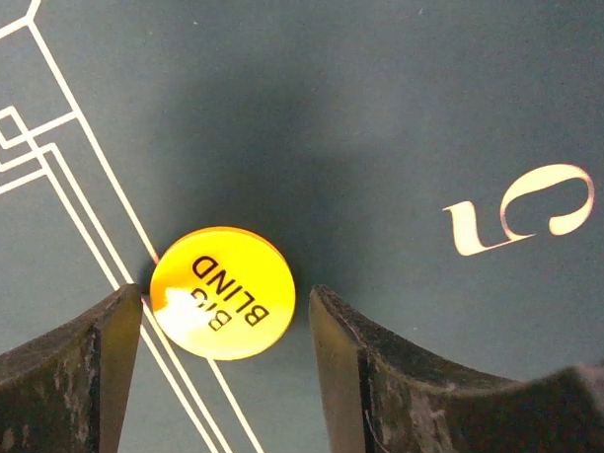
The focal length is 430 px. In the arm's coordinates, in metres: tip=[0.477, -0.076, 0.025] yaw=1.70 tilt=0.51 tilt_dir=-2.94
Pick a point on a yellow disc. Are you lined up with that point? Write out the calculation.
Yellow disc: pixel (223, 283)
Where the gripper would land: (227, 294)
Offset right in the image ≈ -0.001 m
Offset up in the image ≈ 0.005 m
Image right, in the arm's axes = (cos(yaw), sin(yaw)) = (cos(1.70), sin(1.70)) = (-0.129, 0.992)
Image up, in the arm's axes = (-sin(yaw), cos(yaw)) = (-0.992, -0.129)
Move = offset right × image right + offset up × image up = -0.001 × (-0.129, 0.992) + 0.005 × (-0.992, -0.129) = (-0.005, -0.002) m
New position = tip + move = (0.477, -0.076) + (-0.005, -0.002) = (0.472, -0.078) m
Length of the move = √((-0.005)² + (-0.002)²) = 0.005 m
Lined up (within 0.02 m)? 0.005 < 0.02, so yes
